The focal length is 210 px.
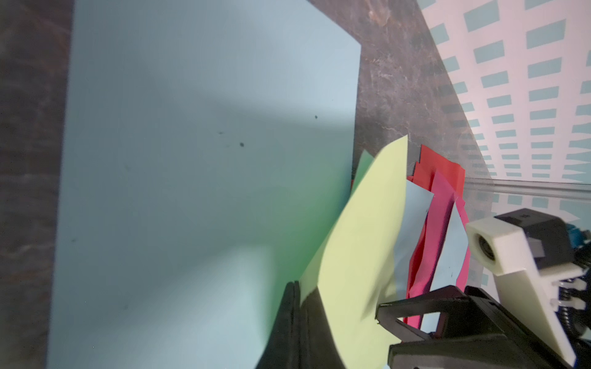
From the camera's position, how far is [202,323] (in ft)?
0.311

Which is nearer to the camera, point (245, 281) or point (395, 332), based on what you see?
point (245, 281)

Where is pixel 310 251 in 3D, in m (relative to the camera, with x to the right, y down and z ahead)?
(0.008, 0.045, 0.136)

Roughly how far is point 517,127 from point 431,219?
325 mm

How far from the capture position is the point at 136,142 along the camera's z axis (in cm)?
7.6

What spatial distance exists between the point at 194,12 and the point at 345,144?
11.0cm

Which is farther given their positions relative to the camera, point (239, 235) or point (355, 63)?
point (355, 63)

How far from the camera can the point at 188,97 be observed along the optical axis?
0.281 feet

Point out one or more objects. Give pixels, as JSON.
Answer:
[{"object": "top green sheet", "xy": [361, 239]}]

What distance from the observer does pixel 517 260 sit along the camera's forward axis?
5.60 inches

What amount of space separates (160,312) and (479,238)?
0.221 meters

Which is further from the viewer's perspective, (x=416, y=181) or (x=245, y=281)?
(x=416, y=181)

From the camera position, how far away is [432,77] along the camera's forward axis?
25.2cm

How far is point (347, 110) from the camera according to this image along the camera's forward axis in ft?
0.497

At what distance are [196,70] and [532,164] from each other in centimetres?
75.3

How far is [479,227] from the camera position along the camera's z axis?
0.540 feet

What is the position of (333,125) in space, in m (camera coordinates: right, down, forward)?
(0.024, -0.035, 0.143)

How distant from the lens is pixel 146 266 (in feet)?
0.264
